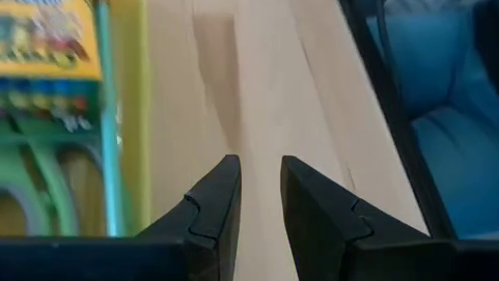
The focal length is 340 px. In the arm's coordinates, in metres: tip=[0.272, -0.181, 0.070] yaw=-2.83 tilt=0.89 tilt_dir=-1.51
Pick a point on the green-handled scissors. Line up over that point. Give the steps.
Green-handled scissors: pixel (1, 178)
Spot straight below the gripper: (207, 225)
Offset right in the image ≈ -0.102 m
Offset up in the image ≈ 0.013 m
Image right, in the arm's axes = (cos(yaw), sin(yaw)) = (cos(-2.83), sin(-2.83)) = (-0.952, -0.307)
Image up, in the arm's axes = (-sin(yaw), cos(yaw)) = (0.307, -0.952)
Move = offset right * image right + offset up * image up = -0.102 * (-0.952, -0.307) + 0.013 * (0.307, -0.952) = (0.101, 0.019) m
Goal = tip + move = (0.272, -0.181) + (0.101, 0.019) = (0.373, -0.162) m
Distance to move = sqrt(0.101^2 + 0.019^2) = 0.103 m
Lined up before the move (within 0.02 m)? 0.103 >= 0.02, so no
